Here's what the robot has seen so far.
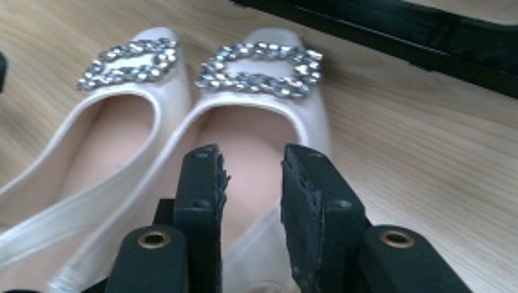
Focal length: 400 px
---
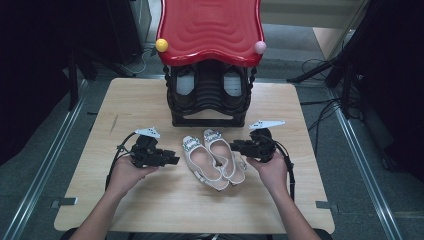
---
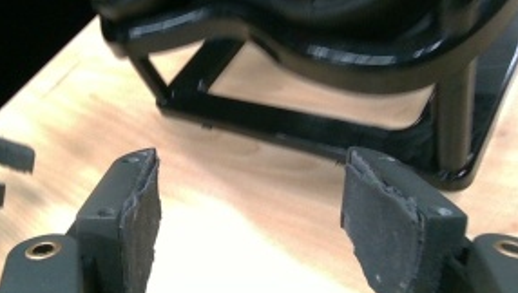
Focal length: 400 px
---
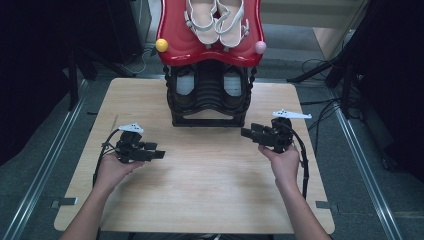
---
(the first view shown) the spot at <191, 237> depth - 0.075 meters.
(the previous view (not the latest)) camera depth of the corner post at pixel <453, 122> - 0.201 meters.
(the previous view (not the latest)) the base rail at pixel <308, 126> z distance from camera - 0.288 meters.
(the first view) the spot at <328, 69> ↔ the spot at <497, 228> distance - 0.115 meters.
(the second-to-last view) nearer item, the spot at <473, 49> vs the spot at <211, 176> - The spot at <473, 49>.
